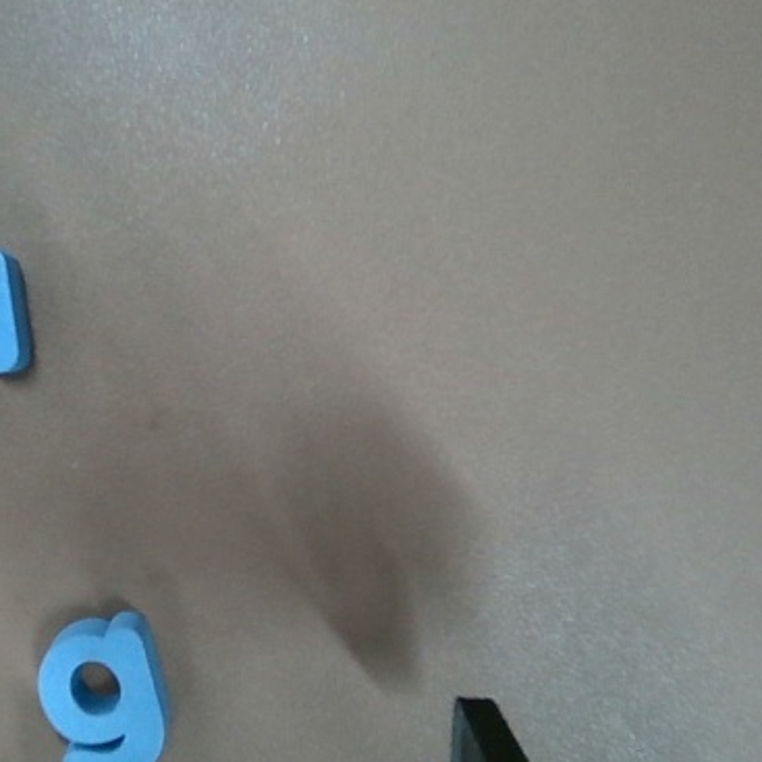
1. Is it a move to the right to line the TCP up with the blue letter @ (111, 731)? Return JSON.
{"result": false}
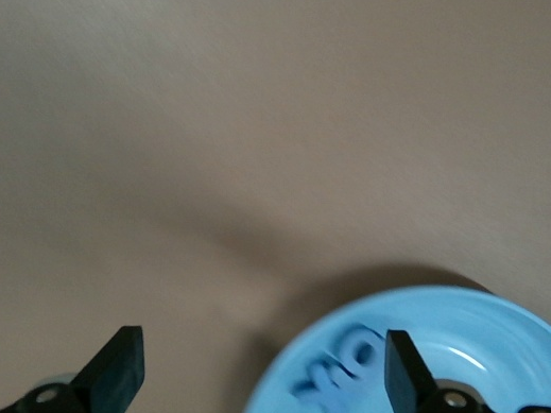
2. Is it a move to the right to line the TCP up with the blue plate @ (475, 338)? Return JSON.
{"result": true}
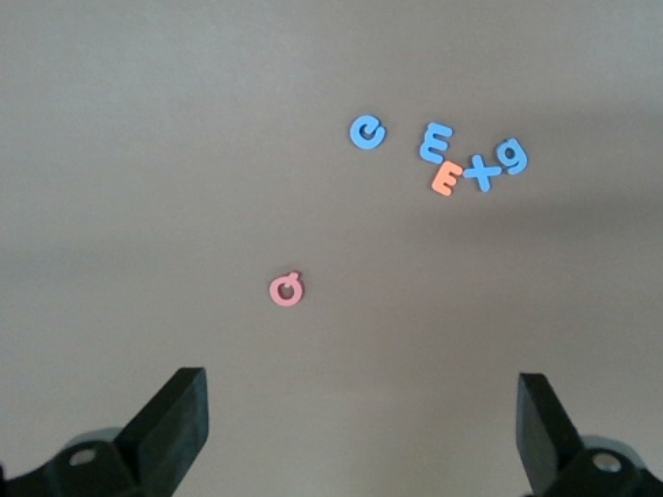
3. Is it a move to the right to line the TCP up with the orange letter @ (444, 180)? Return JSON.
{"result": true}
